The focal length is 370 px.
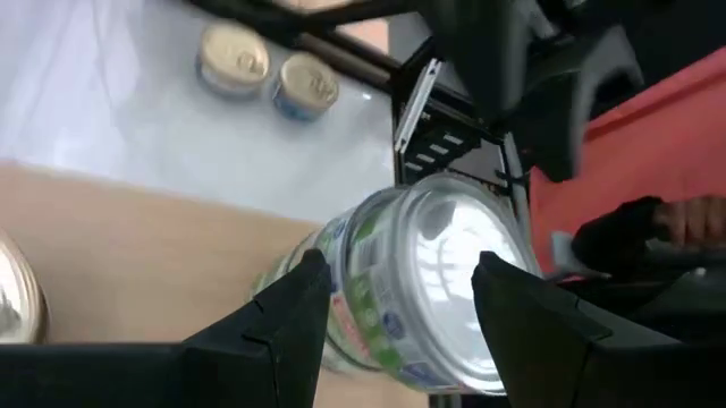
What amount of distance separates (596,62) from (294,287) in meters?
0.178

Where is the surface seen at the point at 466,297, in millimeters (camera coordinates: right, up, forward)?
(38, -34, 139)

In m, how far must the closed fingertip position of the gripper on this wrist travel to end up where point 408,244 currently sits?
0.024

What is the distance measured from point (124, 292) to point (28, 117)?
0.258m

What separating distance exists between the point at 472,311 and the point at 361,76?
21.45 inches

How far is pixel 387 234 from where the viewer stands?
0.137m

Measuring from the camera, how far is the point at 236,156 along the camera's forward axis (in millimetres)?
446

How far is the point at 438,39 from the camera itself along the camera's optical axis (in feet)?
0.487

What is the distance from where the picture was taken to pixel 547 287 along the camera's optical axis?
0.261 feet

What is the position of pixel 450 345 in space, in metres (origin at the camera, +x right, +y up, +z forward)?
(0.029, -0.048, 0.128)

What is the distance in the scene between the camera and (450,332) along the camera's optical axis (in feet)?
0.425

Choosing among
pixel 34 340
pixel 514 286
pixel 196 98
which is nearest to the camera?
pixel 514 286

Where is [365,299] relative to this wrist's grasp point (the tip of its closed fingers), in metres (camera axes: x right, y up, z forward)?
(-0.010, -0.016, 0.029)

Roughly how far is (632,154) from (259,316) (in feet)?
7.360

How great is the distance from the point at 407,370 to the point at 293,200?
0.358 meters

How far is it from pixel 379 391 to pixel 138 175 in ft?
1.036

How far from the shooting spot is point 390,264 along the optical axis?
13.1 centimetres

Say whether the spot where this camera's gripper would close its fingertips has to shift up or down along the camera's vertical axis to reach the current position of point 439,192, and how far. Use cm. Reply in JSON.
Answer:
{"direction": "up", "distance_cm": 2.5}

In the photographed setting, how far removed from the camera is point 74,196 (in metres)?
0.213

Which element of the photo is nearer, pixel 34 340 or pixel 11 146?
pixel 34 340

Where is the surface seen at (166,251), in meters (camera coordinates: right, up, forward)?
(-0.126, -0.027, 0.229)

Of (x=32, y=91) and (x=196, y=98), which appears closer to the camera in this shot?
(x=32, y=91)

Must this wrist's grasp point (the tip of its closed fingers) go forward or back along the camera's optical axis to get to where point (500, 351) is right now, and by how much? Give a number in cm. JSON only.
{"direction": "back", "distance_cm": 2.3}

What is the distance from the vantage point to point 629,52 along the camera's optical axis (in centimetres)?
18.4

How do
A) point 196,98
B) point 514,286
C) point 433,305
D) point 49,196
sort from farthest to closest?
point 196,98 → point 49,196 → point 433,305 → point 514,286

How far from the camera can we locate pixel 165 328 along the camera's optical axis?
21.4 centimetres

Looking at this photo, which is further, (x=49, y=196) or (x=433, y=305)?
(x=49, y=196)
